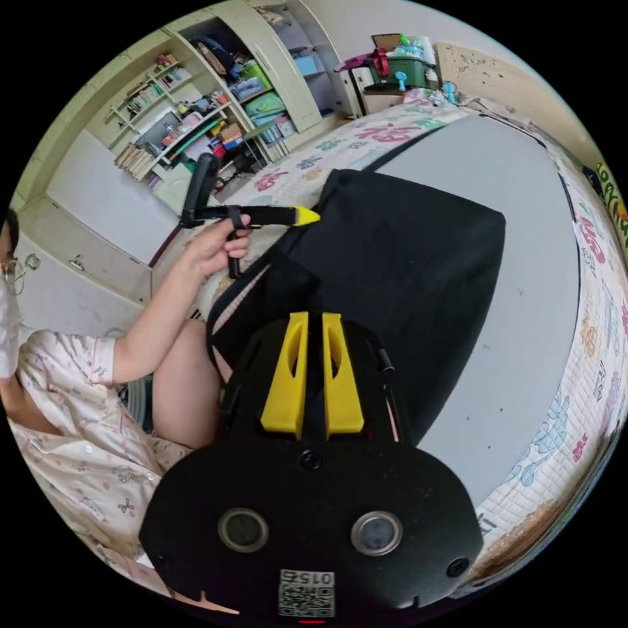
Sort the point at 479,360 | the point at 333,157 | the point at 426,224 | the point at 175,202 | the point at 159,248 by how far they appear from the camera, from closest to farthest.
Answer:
the point at 479,360 < the point at 426,224 < the point at 333,157 < the point at 175,202 < the point at 159,248

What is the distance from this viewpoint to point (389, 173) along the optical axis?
35.4 cm

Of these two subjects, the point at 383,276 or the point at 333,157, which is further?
the point at 333,157

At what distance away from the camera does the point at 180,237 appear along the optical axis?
7.493ft

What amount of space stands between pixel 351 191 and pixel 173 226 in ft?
10.86

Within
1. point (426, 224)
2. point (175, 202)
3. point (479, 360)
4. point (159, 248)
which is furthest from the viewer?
point (159, 248)

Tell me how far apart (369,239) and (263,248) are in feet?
0.79

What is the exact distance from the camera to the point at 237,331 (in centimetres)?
32.8

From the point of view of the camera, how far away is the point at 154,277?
2.21 metres

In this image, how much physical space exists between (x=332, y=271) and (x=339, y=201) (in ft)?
0.57

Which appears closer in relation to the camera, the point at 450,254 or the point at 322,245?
the point at 450,254

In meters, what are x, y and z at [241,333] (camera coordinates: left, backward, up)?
(0.134, -0.322, -0.024)

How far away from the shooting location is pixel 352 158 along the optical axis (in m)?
0.45

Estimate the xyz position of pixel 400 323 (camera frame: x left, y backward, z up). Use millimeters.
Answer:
(-112, -228, -4)

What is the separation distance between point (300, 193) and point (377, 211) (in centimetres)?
27.1

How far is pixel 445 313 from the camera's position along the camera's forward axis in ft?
0.68

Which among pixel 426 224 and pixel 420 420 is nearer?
pixel 420 420

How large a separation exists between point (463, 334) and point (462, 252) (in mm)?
129

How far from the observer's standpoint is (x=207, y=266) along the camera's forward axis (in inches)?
12.13

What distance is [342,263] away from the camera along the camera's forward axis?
289 mm

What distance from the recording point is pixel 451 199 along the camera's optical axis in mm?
248

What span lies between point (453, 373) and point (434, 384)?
2.8cm

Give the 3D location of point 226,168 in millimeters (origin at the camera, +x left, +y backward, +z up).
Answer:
(1343, -2085, 2310)
